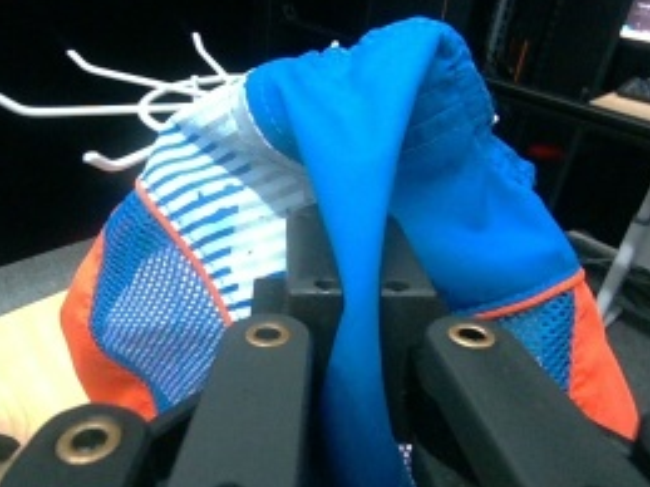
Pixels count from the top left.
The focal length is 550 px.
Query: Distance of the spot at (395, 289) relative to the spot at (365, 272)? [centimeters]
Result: Roughly 0.6 cm in a straight line.
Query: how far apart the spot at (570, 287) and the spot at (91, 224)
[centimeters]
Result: Estimated: 170.7 cm.
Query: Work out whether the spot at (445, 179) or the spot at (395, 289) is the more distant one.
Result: the spot at (445, 179)
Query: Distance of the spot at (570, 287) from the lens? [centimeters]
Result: 13.0 cm from the camera.
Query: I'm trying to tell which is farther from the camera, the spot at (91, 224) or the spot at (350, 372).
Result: The spot at (91, 224) is farther.
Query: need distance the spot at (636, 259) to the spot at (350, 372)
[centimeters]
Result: approx 180.7 cm
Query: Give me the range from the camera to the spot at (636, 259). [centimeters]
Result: I'd estimate 165.2 cm.
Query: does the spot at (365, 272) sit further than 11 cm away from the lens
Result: no
